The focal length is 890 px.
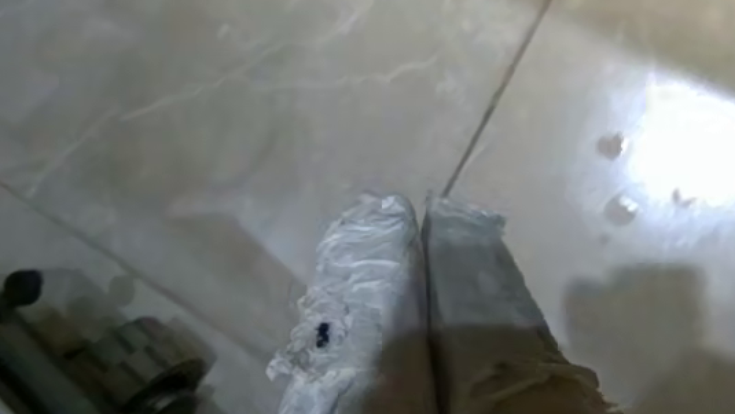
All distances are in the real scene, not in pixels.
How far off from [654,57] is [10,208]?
55.1 centimetres

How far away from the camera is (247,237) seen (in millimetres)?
707

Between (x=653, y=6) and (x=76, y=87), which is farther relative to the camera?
(x=76, y=87)

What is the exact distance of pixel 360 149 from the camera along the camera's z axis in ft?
2.216

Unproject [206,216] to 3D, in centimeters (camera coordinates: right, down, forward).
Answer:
(-13.1, 0.8, 71.9)

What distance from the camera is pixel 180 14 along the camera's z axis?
0.727 m

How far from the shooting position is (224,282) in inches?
28.12

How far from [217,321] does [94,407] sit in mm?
191

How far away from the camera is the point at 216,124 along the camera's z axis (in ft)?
2.349

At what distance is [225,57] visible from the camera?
28.06 inches

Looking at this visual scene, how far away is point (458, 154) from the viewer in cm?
65.0

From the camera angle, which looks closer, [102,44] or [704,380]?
[704,380]

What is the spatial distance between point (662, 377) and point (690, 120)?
17.3 cm

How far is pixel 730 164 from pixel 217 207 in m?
0.380

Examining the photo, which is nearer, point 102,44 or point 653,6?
point 653,6

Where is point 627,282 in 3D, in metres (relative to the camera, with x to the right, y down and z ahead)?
(0.176, 0.052, 0.610)

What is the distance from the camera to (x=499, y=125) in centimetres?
64.0

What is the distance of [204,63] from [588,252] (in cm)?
33.5

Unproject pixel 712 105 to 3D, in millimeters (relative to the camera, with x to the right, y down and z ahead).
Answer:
(225, -66, 594)

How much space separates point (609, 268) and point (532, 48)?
162mm

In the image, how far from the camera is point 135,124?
742 millimetres
